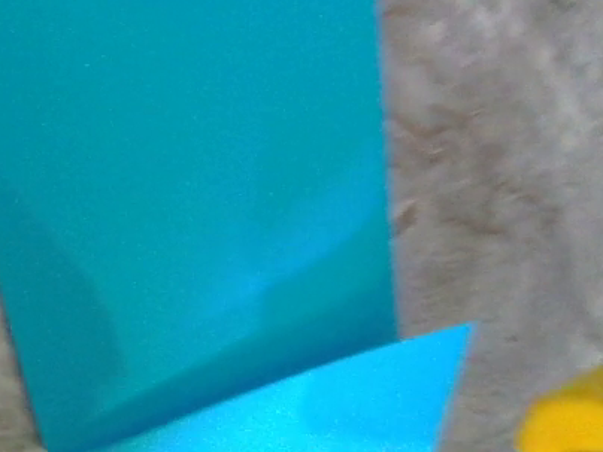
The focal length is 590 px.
1. Pixel (509, 100) — depth?
1: 8 inches
2: 6 inches
1
2. Okay, pixel (55, 226) versus pixel (520, 378): which one's closer to the camera?
1: pixel (55, 226)
2: pixel (520, 378)
1
3. Now find how far pixel (520, 378) is from pixel (311, 270).
1: 1 inch
2: 3 inches
3: 11 inches
4: 5 inches
4
4. Judging from the image, how far is pixel (509, 100) from pixel (100, 345)?
1: 10 inches
2: 6 inches
3: 2 inches
4: 4 inches
2
5. is pixel (293, 224) behind pixel (100, 345) depth-wise
1: No
2: Yes
2
